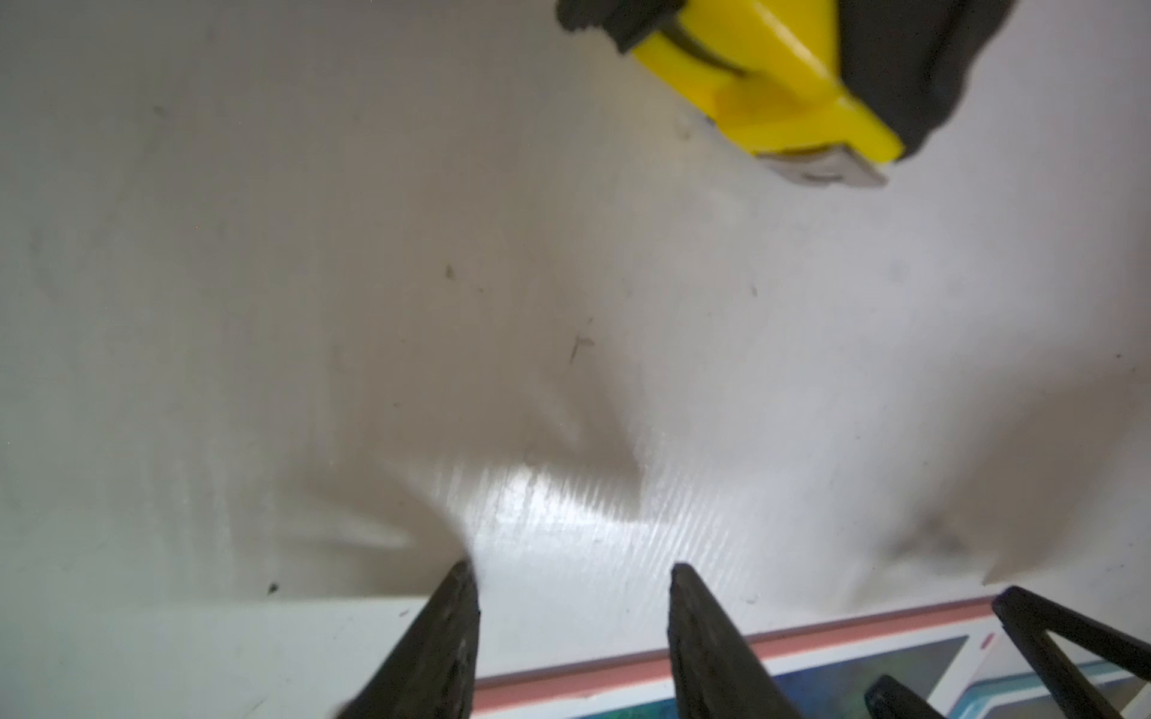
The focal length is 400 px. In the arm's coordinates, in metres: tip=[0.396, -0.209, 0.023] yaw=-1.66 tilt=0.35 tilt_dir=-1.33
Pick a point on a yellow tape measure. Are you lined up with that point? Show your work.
Yellow tape measure: at (778, 93)
Where the gripper would land: (563, 555)
Offset right in the image ≈ 0.026 m
Offset up in the image ≈ 0.093 m
Image right, in the arm's axes = (cos(yaw), sin(yaw)) = (cos(-1.66), sin(-1.66)) = (-0.089, -0.996)
Image up, in the arm's axes = (-sin(yaw), cos(yaw)) = (0.996, -0.089)
Move = offset right × image right + offset up × image up = 0.026 × (-0.089, -0.996) + 0.093 × (0.996, -0.089) = (0.090, -0.034) m
New position = tip + move = (0.396, -0.209) + (0.090, -0.034) = (0.486, -0.243) m
Length of the move = √(0.090² + (-0.034)²) = 0.096 m
Lined up (within 0.02 m)? 0.096 ≥ 0.02, so no
